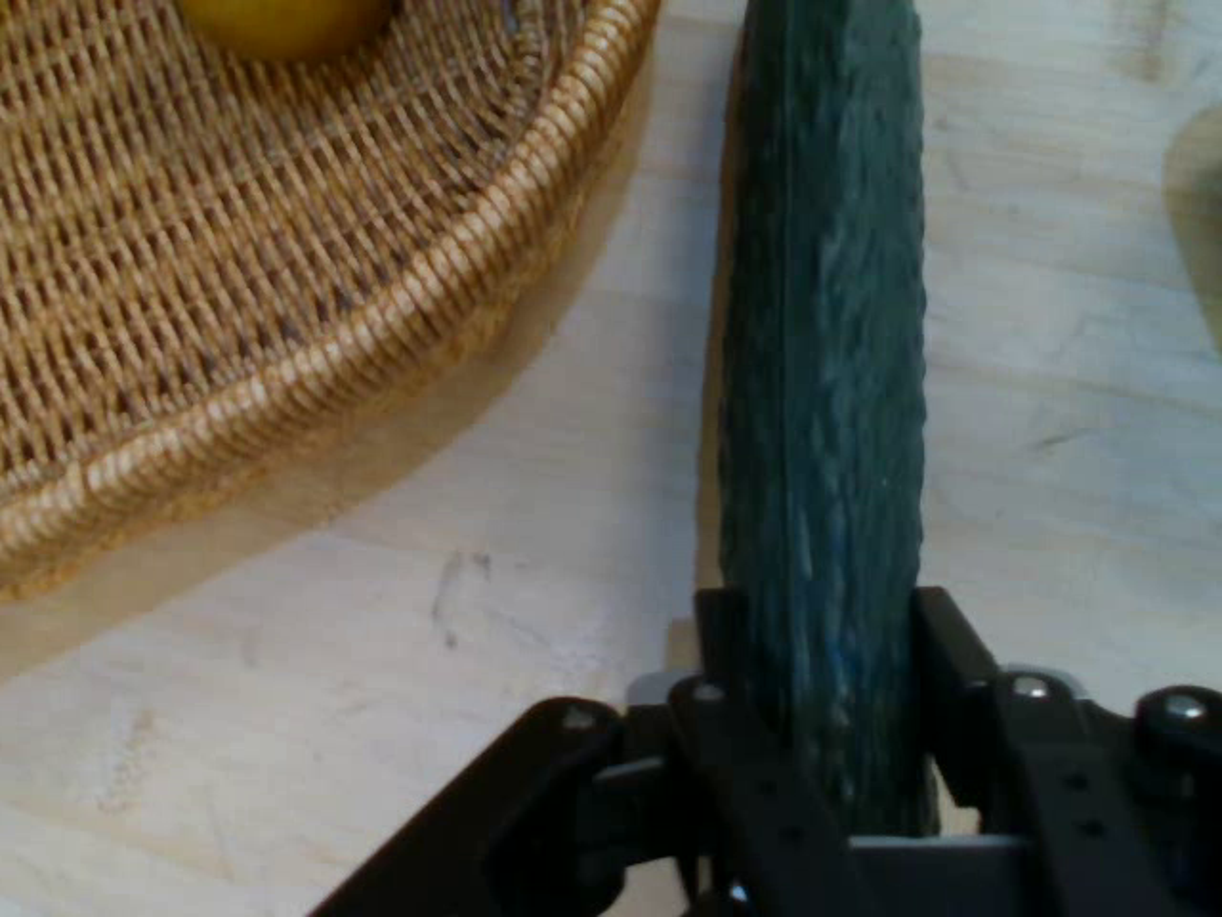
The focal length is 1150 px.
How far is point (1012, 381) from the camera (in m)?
0.25
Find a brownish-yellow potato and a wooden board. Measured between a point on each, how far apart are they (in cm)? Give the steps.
Brownish-yellow potato: pixel (270, 29), depth ≈ 25.9 cm
Wooden board: pixel (260, 682), depth ≈ 26.3 cm
Gap in the image plane ≈ 14.7 cm
Depth gap = 26.3 − 25.9 = 0.4 cm
Total distance = √(gap in the image plane² + depth gap²) = √(14.7² + 0.4²) = 14.7 cm
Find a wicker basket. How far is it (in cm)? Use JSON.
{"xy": [252, 253], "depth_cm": 28.1}
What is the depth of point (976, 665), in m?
0.15
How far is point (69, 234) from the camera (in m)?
0.29
